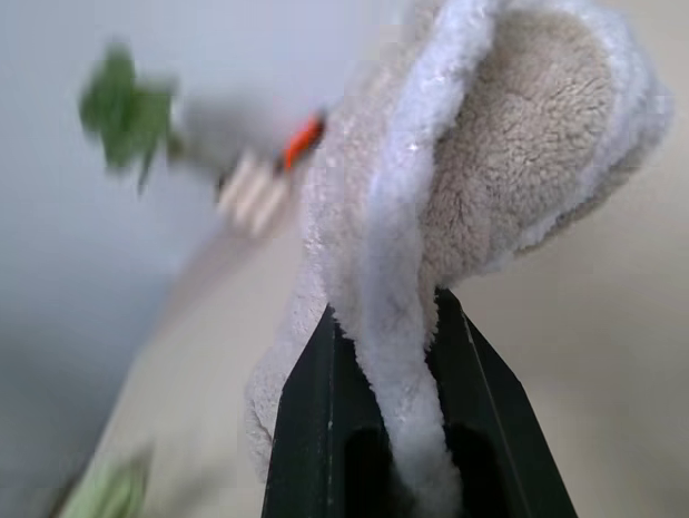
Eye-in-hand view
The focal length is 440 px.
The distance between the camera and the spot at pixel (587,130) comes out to 6.7 centimetres.
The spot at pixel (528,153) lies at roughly 7.0 centimetres from the camera.
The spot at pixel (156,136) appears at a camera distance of 55.5 centimetres.
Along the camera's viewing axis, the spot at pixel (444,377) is 6.2 centimetres out.
